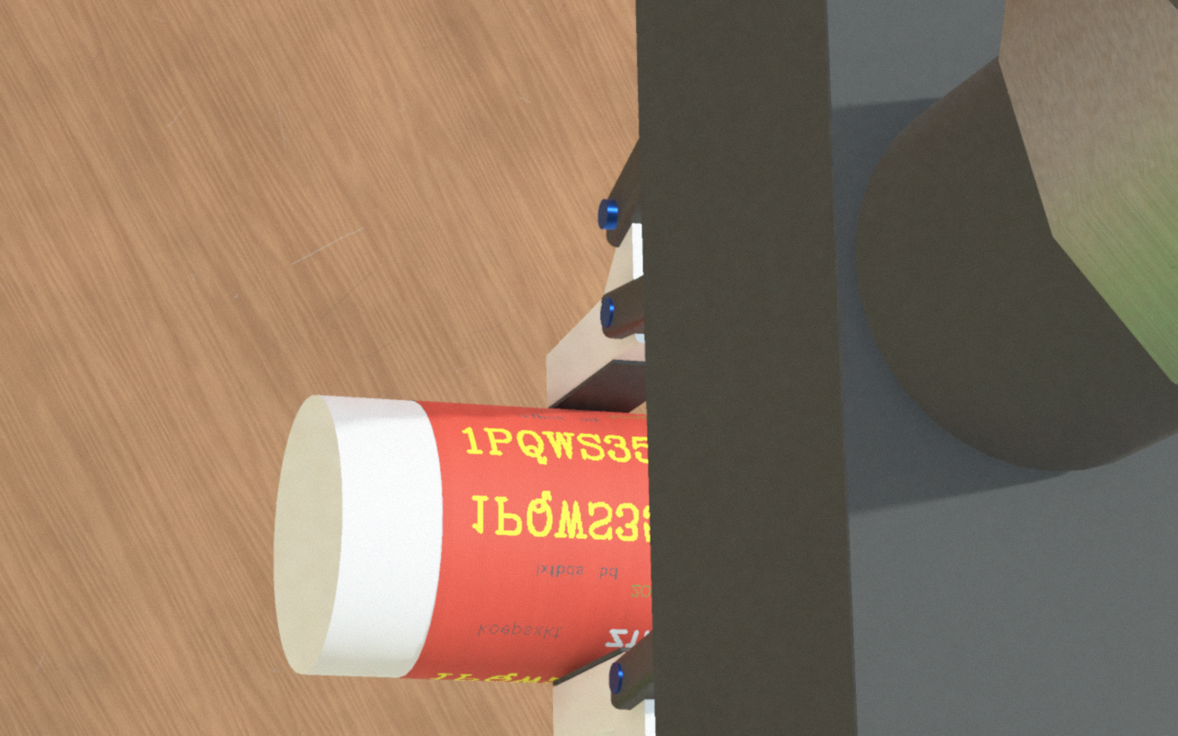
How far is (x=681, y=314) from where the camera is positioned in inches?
16.58

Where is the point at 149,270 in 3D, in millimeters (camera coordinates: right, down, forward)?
(-194, -43, 1494)

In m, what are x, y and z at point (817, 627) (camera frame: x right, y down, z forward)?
(0.025, 0.029, 0.374)

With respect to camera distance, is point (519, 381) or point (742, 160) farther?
point (519, 381)

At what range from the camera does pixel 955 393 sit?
0.363 meters

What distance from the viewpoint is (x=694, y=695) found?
16.09 inches

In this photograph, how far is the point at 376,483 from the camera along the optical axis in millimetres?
492

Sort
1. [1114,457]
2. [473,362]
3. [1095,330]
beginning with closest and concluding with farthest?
[1095,330] → [1114,457] → [473,362]

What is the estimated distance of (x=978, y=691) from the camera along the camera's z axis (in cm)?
36.8

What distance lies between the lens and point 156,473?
149.4 cm

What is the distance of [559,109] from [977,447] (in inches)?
44.51

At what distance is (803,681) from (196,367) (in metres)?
1.135

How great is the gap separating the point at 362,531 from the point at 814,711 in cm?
13.1

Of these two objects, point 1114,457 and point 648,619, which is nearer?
point 1114,457

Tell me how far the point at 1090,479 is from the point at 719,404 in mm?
50

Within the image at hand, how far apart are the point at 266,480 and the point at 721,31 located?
109.5 centimetres

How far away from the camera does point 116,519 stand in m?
1.494

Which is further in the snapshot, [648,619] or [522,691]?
[522,691]

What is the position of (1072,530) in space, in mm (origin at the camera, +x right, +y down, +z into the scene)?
(54, 18, 376)

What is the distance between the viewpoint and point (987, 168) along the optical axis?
34.2 cm

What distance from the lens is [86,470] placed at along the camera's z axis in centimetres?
149.4

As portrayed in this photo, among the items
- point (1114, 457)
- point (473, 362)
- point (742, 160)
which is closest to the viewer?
point (1114, 457)

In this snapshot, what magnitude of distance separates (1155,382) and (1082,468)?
0.036 metres
